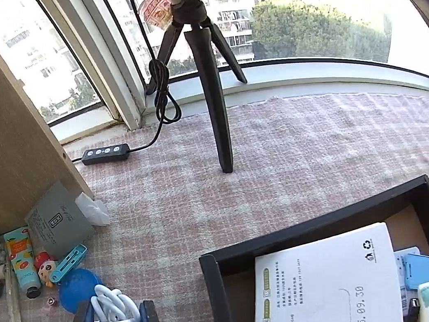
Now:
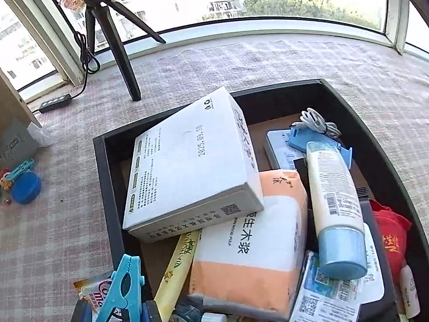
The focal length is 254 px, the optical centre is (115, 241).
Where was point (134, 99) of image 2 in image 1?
[225, 170]
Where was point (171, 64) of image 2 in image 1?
[260, 117]
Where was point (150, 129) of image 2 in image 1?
[279, 254]
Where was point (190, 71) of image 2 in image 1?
[287, 134]
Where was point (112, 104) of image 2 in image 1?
[194, 172]
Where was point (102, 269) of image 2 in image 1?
out of view
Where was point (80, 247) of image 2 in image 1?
out of view
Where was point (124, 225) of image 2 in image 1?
out of view
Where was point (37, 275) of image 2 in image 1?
out of view
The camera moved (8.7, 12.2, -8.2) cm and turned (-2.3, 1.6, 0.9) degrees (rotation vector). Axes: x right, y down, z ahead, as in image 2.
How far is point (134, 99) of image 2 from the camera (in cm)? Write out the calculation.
Match in image 1: (225, 170)
Lens distortion: too large to triangulate
Depth ≈ 34.0 cm
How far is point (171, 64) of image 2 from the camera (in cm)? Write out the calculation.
Match in image 1: (260, 117)
Lens distortion: too large to triangulate
Depth ≈ 34.7 cm
